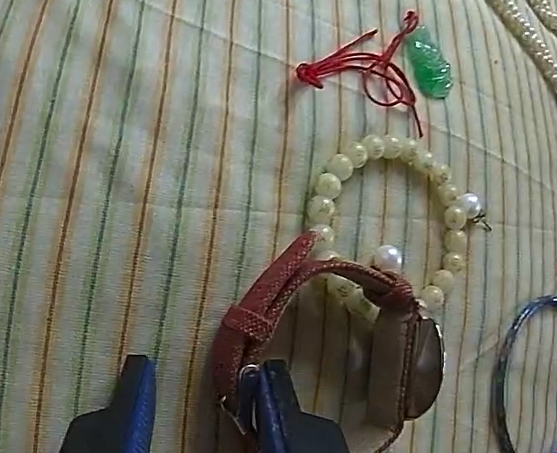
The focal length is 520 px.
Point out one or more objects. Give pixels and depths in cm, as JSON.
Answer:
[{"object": "brown-strapped watch", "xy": [401, 374], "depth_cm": 13.0}]

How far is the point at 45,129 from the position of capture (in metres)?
0.116

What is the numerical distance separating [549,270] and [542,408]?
0.183ft

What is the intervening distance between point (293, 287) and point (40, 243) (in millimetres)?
61

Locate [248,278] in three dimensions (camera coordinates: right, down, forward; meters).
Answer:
(-0.008, 0.014, 0.135)

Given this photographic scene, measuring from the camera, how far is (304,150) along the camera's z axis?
0.150 m

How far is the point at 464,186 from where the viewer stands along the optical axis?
0.179 metres

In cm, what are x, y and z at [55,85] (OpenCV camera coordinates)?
(-5.5, -3.6, 11.9)

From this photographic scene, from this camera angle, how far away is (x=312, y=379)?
13.9 cm

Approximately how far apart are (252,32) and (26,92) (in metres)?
0.069

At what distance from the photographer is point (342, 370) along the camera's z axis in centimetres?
14.4

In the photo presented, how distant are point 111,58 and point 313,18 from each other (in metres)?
0.070

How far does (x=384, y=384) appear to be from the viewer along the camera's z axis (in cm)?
13.4

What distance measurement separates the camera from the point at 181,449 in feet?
0.390

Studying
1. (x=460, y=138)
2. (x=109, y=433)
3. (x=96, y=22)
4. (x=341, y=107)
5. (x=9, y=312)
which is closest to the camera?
(x=109, y=433)

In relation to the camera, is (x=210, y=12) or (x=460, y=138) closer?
(x=210, y=12)

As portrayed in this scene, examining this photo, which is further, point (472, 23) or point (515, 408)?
point (472, 23)

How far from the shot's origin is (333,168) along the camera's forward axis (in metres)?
0.151
